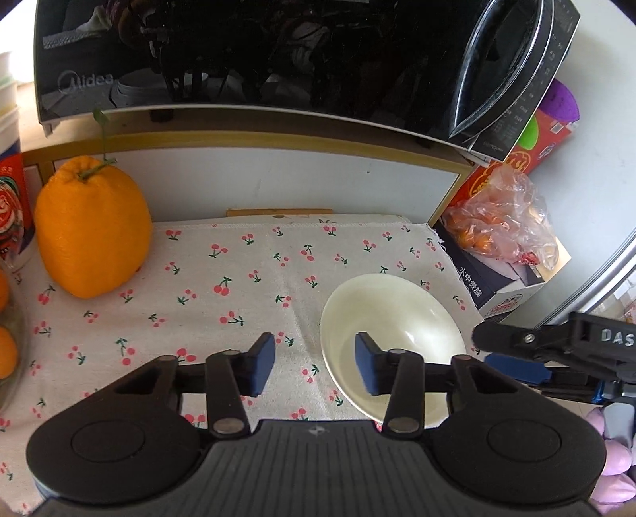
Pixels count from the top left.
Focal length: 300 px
What's the camera depth reading for the cream-white bowl? Report lengths in m. Just the number.
0.216

From where this photo was taken, how far away is the cherry-print cloth at (239, 278)? Report lengths in m. Just the number.
0.228

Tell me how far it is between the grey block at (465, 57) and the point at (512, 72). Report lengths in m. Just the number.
Not found.

In this picture, how far from the camera is the black microwave at (278, 56)? Report lengths in m. Just the number.
0.145

